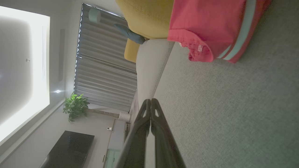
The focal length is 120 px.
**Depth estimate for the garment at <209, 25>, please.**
~13 centimeters

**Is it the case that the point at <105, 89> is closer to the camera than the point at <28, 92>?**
No

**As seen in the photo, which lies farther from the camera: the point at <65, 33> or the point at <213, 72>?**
The point at <65, 33>

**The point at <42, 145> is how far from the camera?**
~237 centimeters

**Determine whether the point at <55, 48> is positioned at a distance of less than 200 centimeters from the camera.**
No

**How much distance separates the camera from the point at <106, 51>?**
~354 centimeters

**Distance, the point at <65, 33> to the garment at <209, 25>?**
~415 centimeters

